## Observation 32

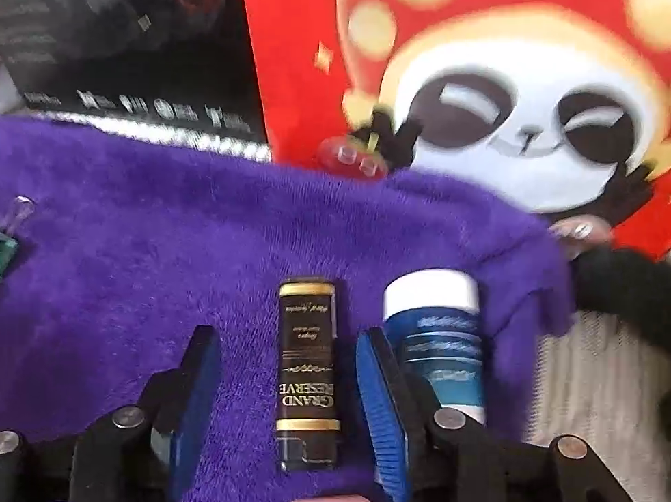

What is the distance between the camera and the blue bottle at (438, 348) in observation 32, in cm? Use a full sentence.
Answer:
Along the camera's viewing axis, the blue bottle at (438, 348) in observation 32 is 12.9 cm out.
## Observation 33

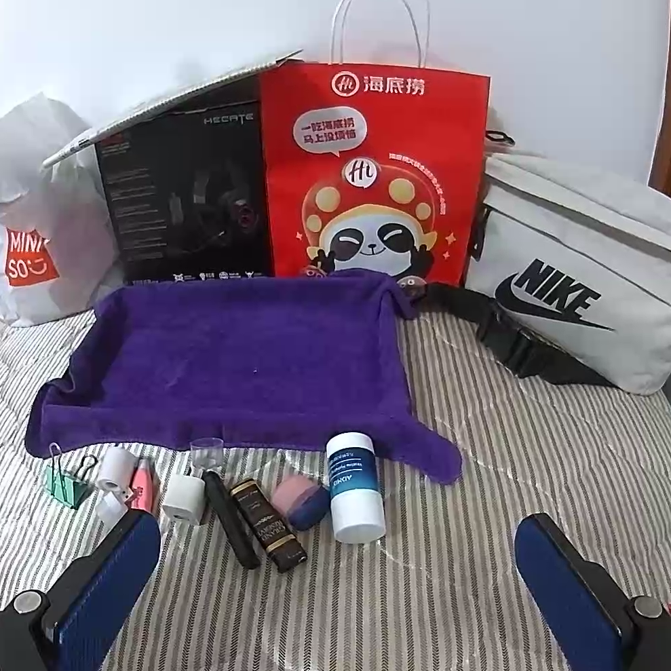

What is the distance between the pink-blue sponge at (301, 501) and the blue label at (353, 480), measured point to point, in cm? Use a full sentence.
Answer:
The pink-blue sponge at (301, 501) and the blue label at (353, 480) sit about 4.1 cm from each other.
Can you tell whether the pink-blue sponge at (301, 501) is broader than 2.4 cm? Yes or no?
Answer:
yes
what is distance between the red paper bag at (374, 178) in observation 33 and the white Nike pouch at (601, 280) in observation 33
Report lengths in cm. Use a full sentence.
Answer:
Measured in 3D, the distance from the red paper bag at (374, 178) in observation 33 to the white Nike pouch at (601, 280) in observation 33 is 25.5 cm.
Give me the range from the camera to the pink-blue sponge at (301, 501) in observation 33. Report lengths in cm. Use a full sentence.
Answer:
The distance from the camera to the pink-blue sponge at (301, 501) in observation 33 is 28.8 cm.
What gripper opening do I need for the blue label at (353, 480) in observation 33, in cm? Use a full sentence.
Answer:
The physical width of the blue label at (353, 480) in observation 33 comes out to 3.4 cm.
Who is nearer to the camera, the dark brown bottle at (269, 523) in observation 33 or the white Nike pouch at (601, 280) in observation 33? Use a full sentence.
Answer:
For the dark brown bottle at (269, 523) in observation 33 versus the white Nike pouch at (601, 280) in observation 33, closer to the camera is the dark brown bottle.
